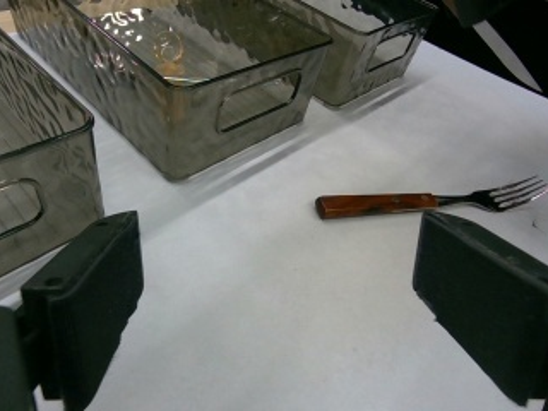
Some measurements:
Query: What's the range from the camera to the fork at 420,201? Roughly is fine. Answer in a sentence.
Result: It's about 289 mm away.
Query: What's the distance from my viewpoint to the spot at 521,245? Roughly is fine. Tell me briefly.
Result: 294 mm from the camera.
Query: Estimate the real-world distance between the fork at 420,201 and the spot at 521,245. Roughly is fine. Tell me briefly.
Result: Close to 85 mm.
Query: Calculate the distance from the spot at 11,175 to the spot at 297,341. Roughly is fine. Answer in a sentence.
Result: They're about 161 mm apart.
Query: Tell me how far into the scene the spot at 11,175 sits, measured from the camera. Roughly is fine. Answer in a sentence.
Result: It's about 153 mm away.
